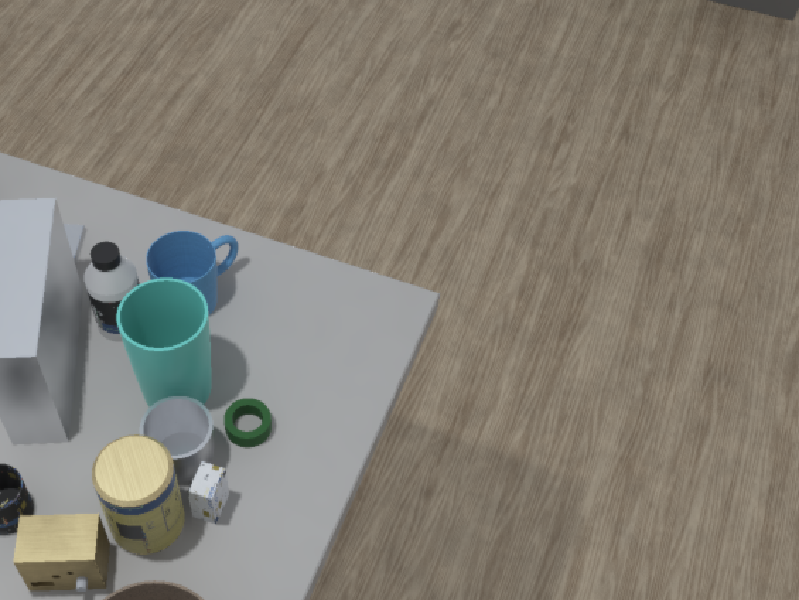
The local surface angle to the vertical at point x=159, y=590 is 3 deg.
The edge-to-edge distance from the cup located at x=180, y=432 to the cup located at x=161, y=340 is 8 millimetres.
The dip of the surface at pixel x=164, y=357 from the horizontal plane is 89 deg.
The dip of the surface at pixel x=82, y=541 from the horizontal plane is 0 deg.
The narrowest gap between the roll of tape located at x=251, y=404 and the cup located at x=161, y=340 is 30 millimetres.
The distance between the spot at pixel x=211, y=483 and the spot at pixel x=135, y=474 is 86 millimetres.
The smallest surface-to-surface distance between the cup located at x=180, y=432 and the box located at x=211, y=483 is 8 millimetres.
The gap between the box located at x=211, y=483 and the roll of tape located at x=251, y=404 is 55 millimetres.
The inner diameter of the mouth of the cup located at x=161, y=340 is 83 millimetres.
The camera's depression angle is 52 deg.
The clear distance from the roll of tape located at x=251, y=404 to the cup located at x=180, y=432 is 17 millimetres.
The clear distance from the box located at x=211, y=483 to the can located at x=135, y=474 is 8 millimetres.
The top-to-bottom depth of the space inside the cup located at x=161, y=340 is 131 millimetres.
